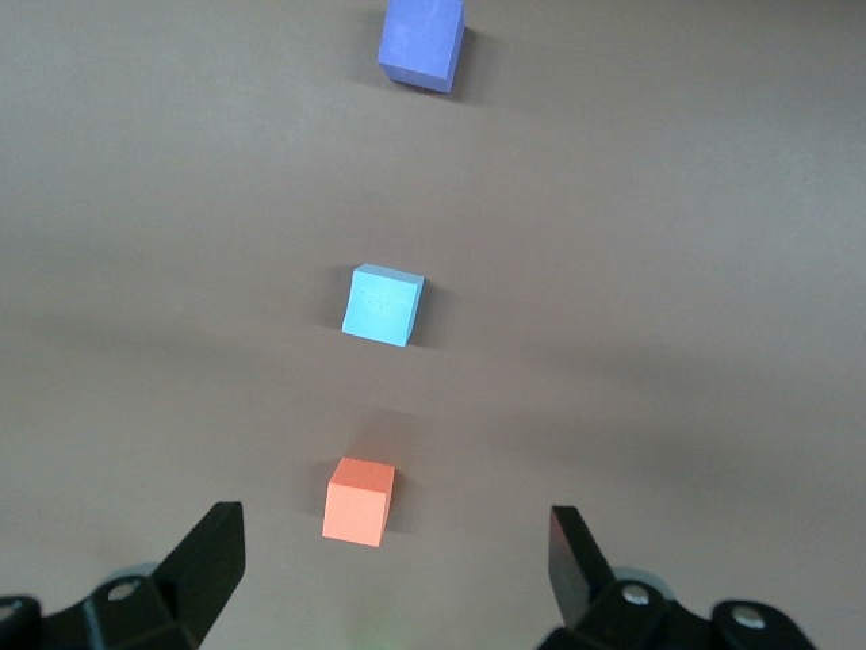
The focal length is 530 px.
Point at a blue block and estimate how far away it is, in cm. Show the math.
Position in the image: (382, 305)
Edges: (374, 341), (390, 269)
Apparent size = sqrt((390 - 374)**2 + (341 - 269)**2) = 74 px
Physical size ~ 6.9 cm
Depth = focal length * physical size / apparent size = 530 * 6.9 / 74 = 49.4 cm
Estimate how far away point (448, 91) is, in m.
0.475
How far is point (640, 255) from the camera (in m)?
0.511
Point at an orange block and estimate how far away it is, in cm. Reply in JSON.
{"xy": [359, 500], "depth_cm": 53.3}
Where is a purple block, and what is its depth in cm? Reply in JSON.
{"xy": [421, 41], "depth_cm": 42.8}
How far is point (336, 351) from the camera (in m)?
0.556
